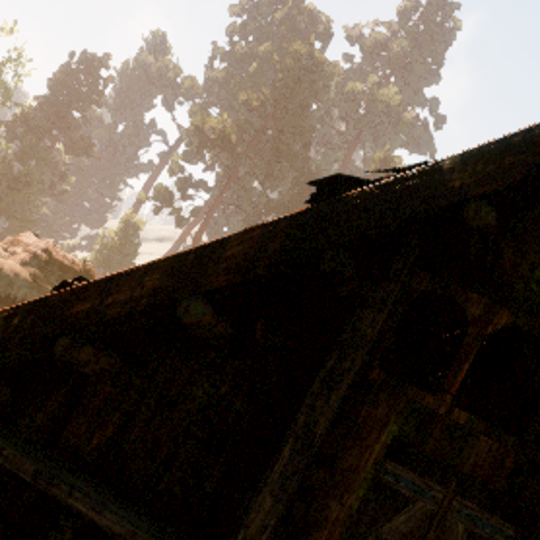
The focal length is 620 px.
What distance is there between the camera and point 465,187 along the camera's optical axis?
4.05m

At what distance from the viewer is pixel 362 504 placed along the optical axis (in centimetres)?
414

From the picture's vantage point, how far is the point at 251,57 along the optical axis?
269 feet

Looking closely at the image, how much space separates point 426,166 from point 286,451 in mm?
2161

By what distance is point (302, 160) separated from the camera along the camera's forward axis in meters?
62.6

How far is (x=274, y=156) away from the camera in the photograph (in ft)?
206

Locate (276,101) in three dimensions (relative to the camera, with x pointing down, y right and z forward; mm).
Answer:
(-17624, 1148, 68222)

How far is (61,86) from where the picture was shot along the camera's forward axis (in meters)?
66.5

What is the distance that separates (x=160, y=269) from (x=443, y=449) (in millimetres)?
2309

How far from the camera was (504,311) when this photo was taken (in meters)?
4.21

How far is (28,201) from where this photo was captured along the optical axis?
64251mm

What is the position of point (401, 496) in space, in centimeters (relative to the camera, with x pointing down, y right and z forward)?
(157, 91, 409)

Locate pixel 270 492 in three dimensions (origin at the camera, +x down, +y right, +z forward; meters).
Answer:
(1.52, 0.02, 4.14)

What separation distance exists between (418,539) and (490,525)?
1.60ft

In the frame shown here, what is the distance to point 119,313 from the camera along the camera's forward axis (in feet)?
14.3
